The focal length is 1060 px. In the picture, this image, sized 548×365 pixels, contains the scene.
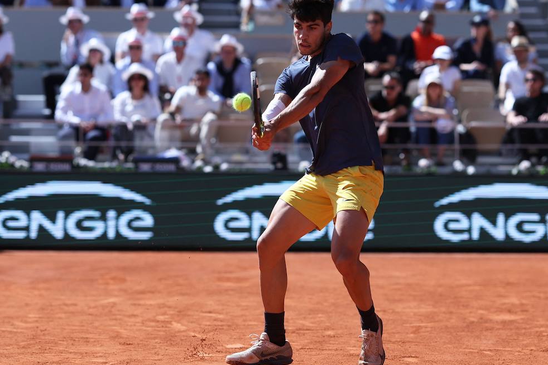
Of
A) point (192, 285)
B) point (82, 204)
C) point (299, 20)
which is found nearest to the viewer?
point (299, 20)

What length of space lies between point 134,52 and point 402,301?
7.18 m

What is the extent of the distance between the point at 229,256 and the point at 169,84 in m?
3.59

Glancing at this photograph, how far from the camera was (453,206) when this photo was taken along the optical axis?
13.7 meters

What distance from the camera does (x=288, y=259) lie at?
1291cm

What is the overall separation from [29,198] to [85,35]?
3528mm

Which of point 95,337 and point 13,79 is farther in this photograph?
point 13,79

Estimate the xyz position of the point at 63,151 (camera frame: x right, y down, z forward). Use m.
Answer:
(-2.69, -0.40, 13.52)

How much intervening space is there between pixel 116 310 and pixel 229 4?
11074 mm

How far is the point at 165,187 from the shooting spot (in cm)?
1360

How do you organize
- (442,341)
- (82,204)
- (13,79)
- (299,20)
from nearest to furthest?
(299,20) < (442,341) < (82,204) < (13,79)

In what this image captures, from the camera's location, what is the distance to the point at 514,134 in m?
13.7

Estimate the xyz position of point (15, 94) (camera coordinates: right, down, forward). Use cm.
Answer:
(-411, -140, 1681)

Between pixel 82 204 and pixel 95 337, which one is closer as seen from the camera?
pixel 95 337

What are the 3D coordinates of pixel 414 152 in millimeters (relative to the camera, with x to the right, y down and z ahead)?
(1795, -378, 13627)

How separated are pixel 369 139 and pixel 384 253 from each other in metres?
7.74

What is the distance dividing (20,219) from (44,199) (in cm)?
42

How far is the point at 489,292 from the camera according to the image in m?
10.3

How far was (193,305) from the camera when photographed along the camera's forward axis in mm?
9152

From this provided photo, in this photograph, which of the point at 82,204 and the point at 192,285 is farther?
the point at 82,204

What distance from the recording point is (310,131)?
6.27 metres

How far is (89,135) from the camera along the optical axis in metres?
13.5

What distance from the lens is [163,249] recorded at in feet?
45.5
